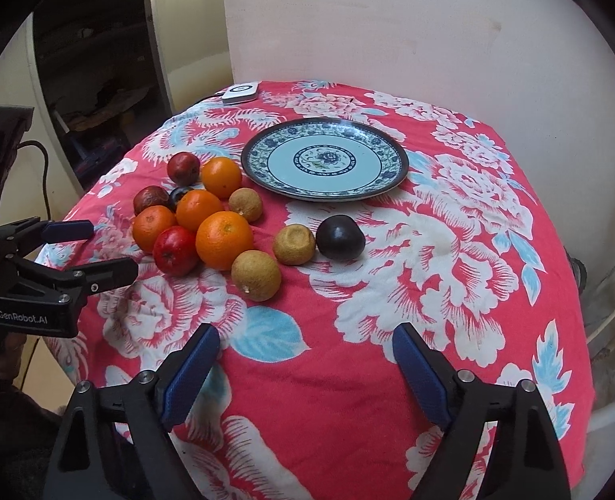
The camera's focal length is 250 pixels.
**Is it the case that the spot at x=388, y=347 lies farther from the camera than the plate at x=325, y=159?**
No.

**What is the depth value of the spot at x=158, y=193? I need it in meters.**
Roughly 0.162 meters.

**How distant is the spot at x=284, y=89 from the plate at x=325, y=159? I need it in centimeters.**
Looks like 28.7 centimeters.

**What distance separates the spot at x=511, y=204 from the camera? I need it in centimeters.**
Its depth is about 18.7 centimeters.

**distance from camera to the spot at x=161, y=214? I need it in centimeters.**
Approximately 14.2 centimeters.

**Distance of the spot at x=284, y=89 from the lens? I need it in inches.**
About 15.3 inches from the camera.

